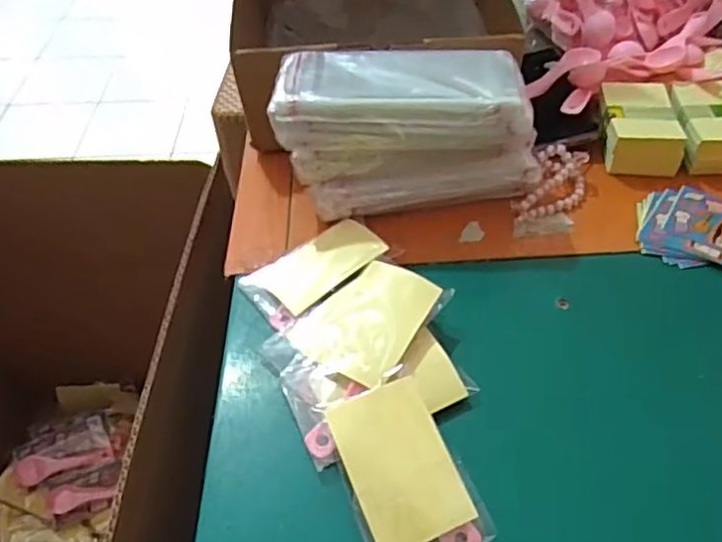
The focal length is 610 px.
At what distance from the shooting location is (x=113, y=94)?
2058 mm

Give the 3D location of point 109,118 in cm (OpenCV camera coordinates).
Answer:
(-80.3, -48.8, 200.4)

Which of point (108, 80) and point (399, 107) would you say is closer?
point (399, 107)

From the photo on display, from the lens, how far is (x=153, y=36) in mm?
2218

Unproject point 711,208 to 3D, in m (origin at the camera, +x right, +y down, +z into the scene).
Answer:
(0.300, -0.053, 0.508)

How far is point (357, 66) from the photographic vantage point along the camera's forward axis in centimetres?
48.7

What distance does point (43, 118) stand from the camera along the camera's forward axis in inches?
79.99

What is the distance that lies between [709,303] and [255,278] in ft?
1.155

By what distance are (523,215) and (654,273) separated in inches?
4.49

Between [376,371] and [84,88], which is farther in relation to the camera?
[84,88]

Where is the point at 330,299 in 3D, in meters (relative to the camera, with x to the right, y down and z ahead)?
(-0.022, 0.021, 0.458)

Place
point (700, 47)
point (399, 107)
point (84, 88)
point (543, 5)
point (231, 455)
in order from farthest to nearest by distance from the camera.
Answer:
point (84, 88) > point (543, 5) > point (700, 47) > point (399, 107) > point (231, 455)

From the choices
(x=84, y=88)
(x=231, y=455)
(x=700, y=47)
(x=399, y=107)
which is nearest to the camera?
(x=231, y=455)

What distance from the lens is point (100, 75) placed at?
211.3 cm

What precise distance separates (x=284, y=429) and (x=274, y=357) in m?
0.055

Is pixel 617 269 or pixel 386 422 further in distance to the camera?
pixel 617 269

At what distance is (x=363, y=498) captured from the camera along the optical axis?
35.5 cm

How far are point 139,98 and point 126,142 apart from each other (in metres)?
0.186

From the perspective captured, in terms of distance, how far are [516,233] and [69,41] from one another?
2.215 meters

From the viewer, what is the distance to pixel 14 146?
78.62 inches

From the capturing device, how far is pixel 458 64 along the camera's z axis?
0.478m

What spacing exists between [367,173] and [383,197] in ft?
0.087

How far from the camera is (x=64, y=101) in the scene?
6.728ft
